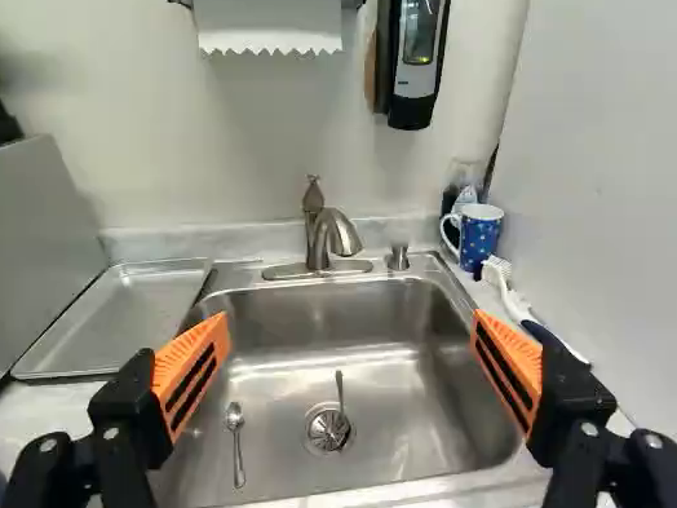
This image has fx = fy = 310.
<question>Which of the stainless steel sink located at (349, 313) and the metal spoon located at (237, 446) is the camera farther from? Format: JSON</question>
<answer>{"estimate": "stainless steel sink"}</answer>
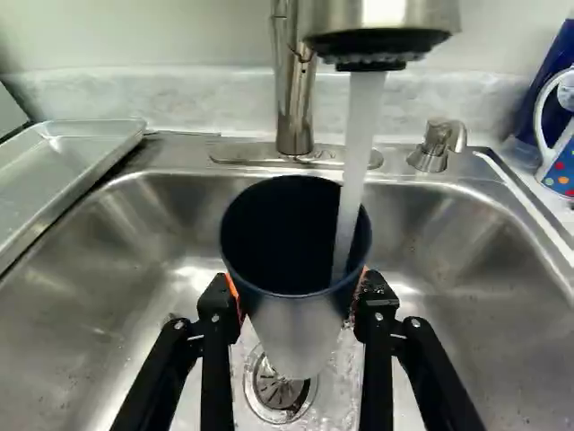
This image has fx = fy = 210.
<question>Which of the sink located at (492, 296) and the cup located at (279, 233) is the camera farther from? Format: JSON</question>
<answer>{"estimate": "sink"}</answer>
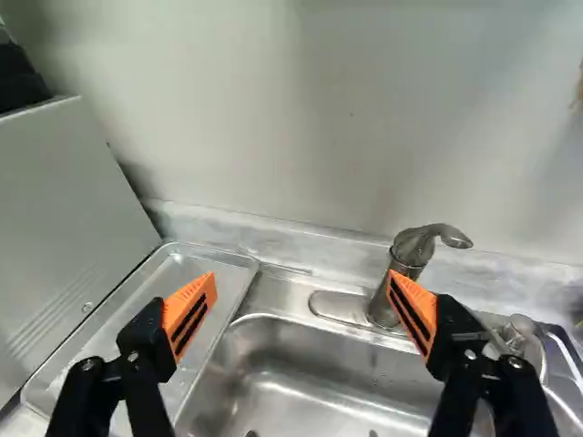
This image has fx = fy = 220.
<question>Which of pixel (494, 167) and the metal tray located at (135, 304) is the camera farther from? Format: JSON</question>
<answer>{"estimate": "metal tray located at (135, 304)"}</answer>
